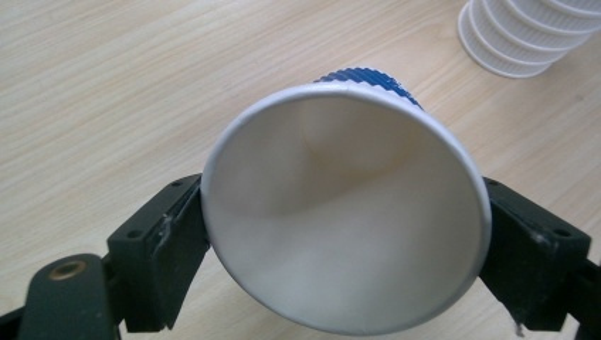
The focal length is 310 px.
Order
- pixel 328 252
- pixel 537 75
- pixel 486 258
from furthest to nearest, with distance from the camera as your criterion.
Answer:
pixel 537 75, pixel 328 252, pixel 486 258

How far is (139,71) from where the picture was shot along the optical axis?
0.216 m

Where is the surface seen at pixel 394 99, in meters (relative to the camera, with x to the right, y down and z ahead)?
(0.019, -0.015, 0.063)

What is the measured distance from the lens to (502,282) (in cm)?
7.2

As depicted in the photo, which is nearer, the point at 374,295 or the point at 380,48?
the point at 374,295

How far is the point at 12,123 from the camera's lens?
0.656 ft

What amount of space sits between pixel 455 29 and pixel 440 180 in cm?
21.2

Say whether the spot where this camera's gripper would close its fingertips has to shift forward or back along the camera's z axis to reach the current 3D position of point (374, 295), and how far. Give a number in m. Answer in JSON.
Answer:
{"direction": "back", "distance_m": 0.023}

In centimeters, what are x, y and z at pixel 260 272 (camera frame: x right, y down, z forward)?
(-1.2, 3.1, 9.3)

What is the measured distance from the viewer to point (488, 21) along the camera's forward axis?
0.688ft

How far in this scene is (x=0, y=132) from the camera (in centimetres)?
19.8

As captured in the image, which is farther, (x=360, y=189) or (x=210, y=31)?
(x=210, y=31)

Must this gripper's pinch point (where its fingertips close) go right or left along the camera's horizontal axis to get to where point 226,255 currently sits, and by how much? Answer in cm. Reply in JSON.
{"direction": "left", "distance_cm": 3.1}

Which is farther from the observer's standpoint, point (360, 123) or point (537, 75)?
point (537, 75)

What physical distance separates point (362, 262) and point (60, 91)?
230 millimetres

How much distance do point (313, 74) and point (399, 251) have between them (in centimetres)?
16.2

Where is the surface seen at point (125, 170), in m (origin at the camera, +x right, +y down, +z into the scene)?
(-0.112, 0.000, 0.196)

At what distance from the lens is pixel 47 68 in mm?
212

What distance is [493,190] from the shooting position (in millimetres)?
78

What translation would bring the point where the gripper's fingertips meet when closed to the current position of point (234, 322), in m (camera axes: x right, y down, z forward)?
(-0.048, 0.080, 0.063)

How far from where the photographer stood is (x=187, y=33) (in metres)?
0.227

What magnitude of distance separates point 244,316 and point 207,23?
0.206m

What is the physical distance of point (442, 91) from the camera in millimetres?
226

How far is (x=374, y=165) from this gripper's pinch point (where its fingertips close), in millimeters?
23

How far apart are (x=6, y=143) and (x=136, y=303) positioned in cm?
20.7

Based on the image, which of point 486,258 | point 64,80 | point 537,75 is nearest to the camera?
point 486,258

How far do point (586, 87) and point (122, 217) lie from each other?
1.128 ft
